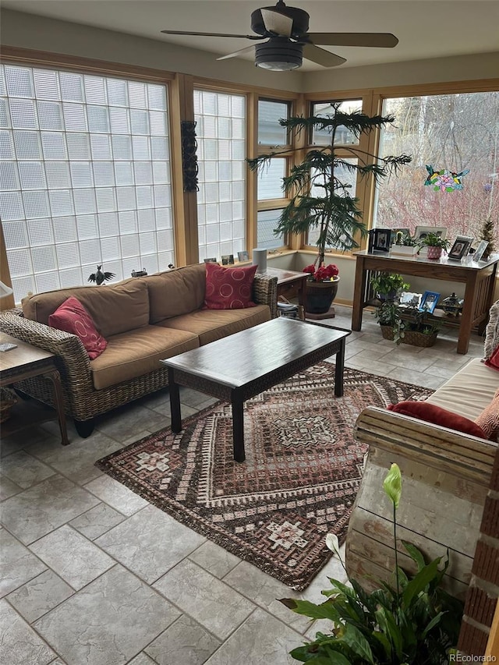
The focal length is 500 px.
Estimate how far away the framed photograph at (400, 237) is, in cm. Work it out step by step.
Edge pixels: (391, 237), (410, 237)
True size ~ 20.1 cm
Apparent size = 410 - 391 = 19 px
Distance = focal length * true size / apparent size = 500 * 20.1 / 19 = 528.9 cm
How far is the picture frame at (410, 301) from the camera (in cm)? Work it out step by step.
Edge pixels: (399, 300), (421, 300)
True size ~ 22.6 cm
Apparent size = 421 - 399 = 22 px
Distance = focal length * true size / apparent size = 500 * 22.6 / 22 = 513.6 cm
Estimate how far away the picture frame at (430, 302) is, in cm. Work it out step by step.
Edge pixels: (433, 292), (426, 312)
True size ~ 21.6 cm
Apparent size = sqrt((433 - 426)**2 + (312 - 292)**2) = 21 px
Distance = focal length * true size / apparent size = 500 * 21.6 / 21 = 514.3 cm
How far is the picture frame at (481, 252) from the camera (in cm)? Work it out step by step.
Edge pixels: (485, 240), (474, 262)
True size ~ 21.7 cm
Apparent size = sqrt((485 - 474)**2 + (262 - 240)**2) = 25 px
Distance = focal length * true size / apparent size = 500 * 21.7 / 25 = 434.0 cm
